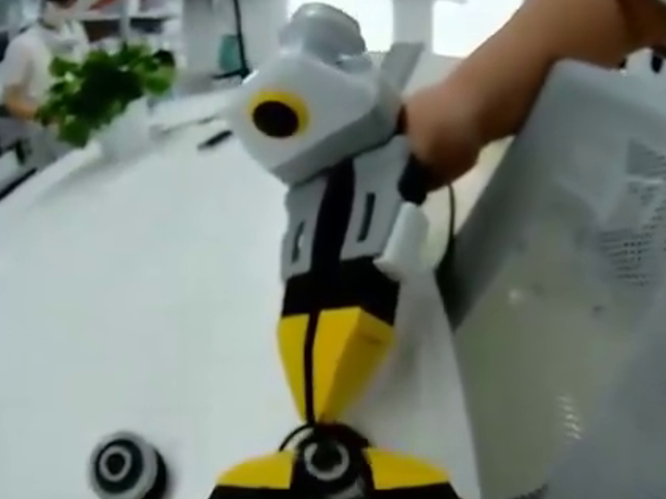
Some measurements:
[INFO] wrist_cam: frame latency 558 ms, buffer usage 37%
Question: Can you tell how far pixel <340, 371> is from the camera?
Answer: About 12.3 cm

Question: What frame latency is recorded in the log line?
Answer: 558 ms

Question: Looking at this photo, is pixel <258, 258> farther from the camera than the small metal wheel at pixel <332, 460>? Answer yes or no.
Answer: Yes

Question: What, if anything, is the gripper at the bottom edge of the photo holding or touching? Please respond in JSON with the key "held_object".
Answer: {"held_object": "a round black part with a grey ring on its face"}

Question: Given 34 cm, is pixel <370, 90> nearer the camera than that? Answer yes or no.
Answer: Yes

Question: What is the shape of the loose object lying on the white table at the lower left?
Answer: The object is round, with concentric rings visible on its face.

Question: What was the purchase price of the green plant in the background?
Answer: The price of the plant cannot be determined from the photo.

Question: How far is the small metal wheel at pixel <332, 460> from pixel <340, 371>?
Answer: About 3.7 cm

